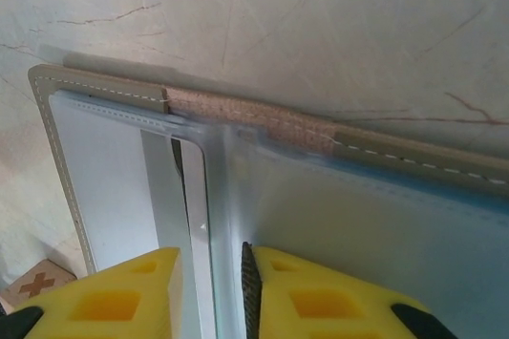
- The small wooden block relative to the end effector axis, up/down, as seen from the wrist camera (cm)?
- 9.2 cm down.
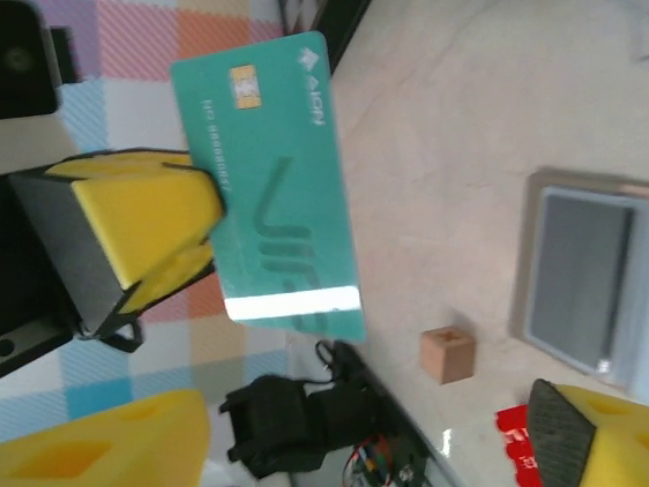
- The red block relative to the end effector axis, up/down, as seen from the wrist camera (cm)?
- 16.3 cm down.
